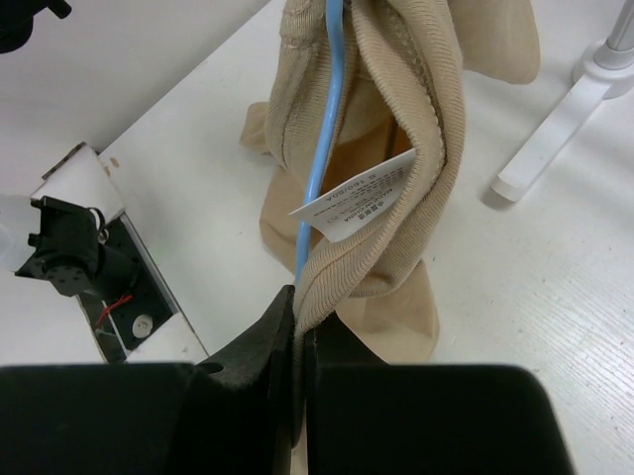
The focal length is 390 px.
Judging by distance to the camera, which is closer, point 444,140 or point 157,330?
point 444,140

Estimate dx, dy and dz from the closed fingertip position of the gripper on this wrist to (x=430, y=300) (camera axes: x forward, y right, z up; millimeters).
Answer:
(226, 112, -38)

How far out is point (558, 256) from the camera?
1.200ft

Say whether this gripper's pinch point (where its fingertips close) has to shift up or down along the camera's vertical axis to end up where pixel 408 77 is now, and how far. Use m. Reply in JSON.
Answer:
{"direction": "up", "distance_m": 0.058}

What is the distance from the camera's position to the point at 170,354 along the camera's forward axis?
464 millimetres

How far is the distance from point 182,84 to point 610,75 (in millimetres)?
602

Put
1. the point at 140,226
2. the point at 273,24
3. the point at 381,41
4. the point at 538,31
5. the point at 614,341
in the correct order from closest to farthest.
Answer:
the point at 381,41 → the point at 614,341 → the point at 538,31 → the point at 140,226 → the point at 273,24

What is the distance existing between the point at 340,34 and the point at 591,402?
0.359 metres

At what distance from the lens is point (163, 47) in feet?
2.092

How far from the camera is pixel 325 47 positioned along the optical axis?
0.104m

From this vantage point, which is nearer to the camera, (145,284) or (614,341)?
(614,341)

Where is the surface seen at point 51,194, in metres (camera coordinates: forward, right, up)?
(0.666, -0.461, 0.079)

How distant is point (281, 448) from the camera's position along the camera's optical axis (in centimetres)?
7.0

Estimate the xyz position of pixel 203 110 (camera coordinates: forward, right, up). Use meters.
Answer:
(0.618, -0.183, 0.206)

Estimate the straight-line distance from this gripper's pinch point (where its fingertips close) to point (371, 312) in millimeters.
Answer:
244

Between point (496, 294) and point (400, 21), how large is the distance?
0.333 metres

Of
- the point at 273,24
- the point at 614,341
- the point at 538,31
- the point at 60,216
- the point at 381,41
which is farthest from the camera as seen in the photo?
the point at 273,24

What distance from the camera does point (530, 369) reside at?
1.113 feet

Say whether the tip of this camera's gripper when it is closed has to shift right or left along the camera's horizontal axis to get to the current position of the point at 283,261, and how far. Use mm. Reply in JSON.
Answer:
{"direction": "left", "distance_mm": 36}

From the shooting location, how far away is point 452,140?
0.097m

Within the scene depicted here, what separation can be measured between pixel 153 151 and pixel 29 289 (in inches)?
11.16

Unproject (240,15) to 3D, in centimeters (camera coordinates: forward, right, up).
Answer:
(67.2, -13.6, 39.0)

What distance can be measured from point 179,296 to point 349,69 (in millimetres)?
448

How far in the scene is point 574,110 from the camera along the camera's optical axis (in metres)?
0.393

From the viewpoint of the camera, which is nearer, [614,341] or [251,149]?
[614,341]

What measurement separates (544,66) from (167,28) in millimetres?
551

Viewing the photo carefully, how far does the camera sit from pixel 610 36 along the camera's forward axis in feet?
1.233
